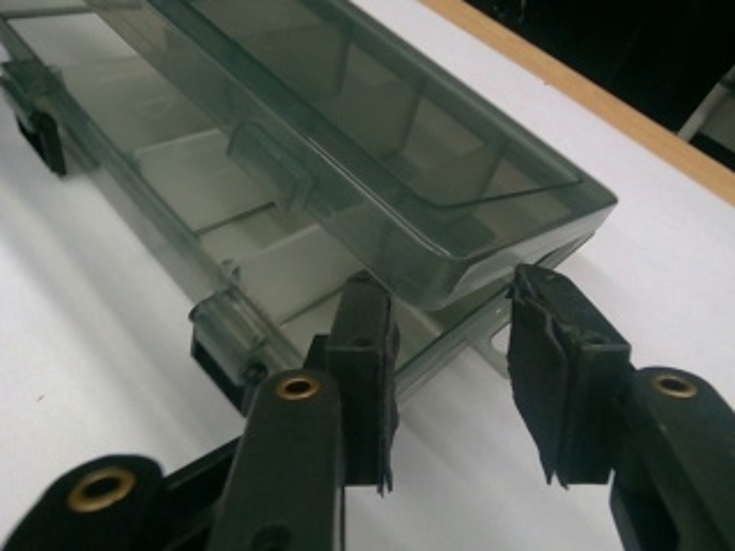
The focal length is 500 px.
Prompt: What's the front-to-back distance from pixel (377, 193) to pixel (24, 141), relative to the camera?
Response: 10.9 centimeters, approximately.

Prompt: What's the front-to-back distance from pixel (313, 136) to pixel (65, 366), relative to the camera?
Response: 4.8 centimeters, approximately.

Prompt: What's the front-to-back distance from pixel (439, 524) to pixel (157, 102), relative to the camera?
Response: 5.4 centimeters, approximately.

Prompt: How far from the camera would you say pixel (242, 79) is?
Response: The depth is 11.4 centimeters.

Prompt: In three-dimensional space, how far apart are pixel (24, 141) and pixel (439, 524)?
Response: Straight line: 20.6 centimeters.

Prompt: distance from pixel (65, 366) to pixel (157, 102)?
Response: I get 10.3 centimeters.

